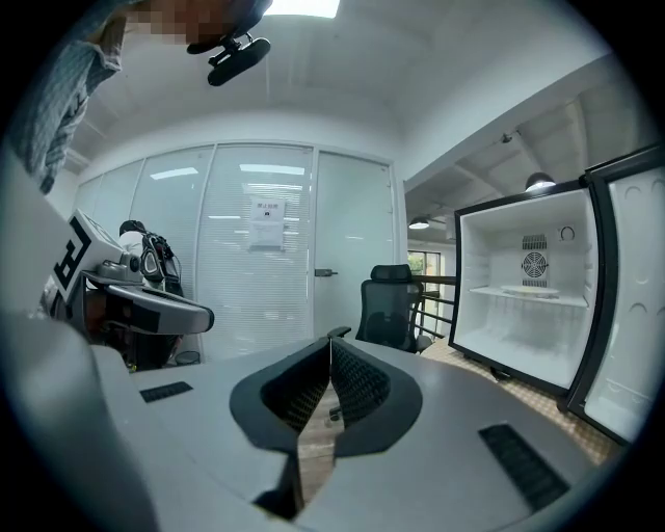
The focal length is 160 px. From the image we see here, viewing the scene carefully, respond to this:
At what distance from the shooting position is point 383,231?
65.79 inches

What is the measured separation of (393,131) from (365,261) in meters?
1.915

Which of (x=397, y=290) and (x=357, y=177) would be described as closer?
(x=397, y=290)

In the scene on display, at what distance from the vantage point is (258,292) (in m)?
1.330

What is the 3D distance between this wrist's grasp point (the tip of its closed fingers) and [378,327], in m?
1.222

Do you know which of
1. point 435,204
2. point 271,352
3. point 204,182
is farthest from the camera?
point 435,204

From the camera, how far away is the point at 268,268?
136.1 cm

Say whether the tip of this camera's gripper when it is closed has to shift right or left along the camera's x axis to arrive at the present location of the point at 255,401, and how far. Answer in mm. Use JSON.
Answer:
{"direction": "left", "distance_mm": 20}

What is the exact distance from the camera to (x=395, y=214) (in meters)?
1.694

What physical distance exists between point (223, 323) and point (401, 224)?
2104 mm

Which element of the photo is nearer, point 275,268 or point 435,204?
point 275,268

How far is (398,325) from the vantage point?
1114 millimetres

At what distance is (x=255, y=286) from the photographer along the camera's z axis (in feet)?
4.346

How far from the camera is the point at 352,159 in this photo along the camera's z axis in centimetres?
160.8

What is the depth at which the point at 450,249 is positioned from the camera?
332.8 centimetres

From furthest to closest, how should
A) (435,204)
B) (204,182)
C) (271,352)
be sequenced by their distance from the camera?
1. (435,204)
2. (204,182)
3. (271,352)

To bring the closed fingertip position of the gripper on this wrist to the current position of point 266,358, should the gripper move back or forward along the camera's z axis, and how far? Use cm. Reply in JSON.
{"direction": "back", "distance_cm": 3.4}

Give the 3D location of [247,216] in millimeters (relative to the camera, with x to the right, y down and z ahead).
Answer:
(-787, -433, 1319)

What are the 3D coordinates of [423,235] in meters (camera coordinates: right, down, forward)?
(2.266, -0.699, 3.567)

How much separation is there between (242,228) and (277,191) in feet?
1.583

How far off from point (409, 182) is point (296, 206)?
4.616 ft

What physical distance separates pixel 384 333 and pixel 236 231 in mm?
1553

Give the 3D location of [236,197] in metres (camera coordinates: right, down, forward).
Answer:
(-0.917, -0.623, 1.292)

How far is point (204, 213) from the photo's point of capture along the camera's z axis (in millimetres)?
1210

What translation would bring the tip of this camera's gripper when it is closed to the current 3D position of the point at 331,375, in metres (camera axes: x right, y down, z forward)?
(0.006, 0.027, -0.009)

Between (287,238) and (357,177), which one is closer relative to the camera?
(287,238)

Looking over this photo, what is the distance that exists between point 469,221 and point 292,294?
1.361 m
